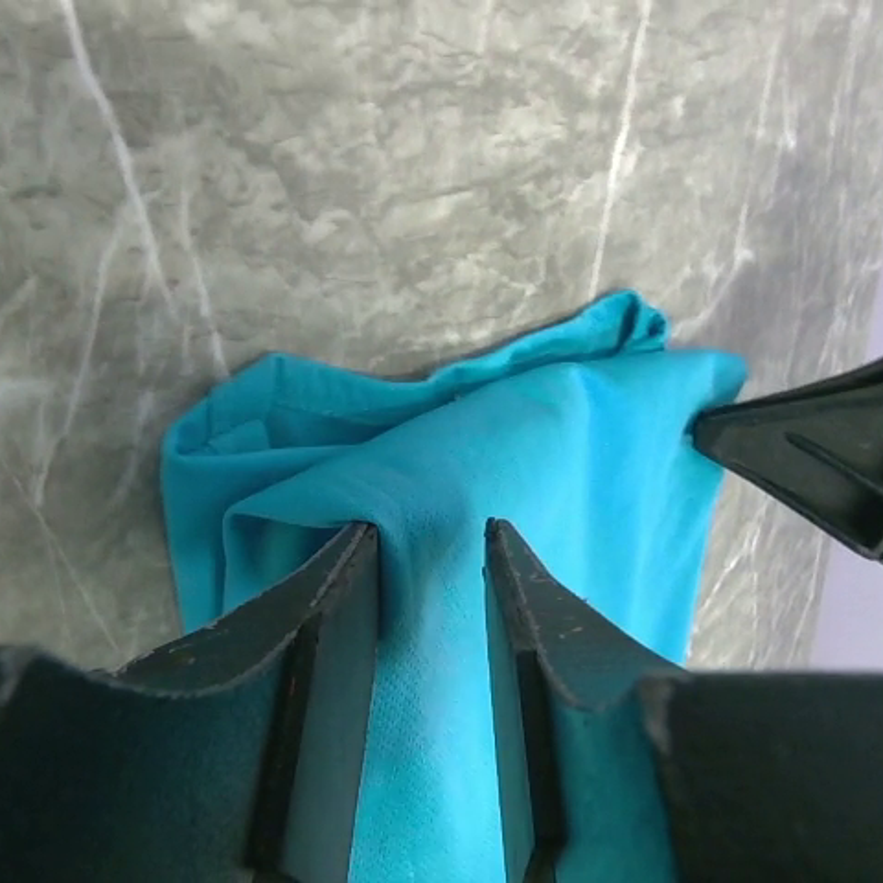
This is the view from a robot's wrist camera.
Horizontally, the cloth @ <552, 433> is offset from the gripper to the right.
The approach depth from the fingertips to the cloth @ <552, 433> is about 0.06 m.
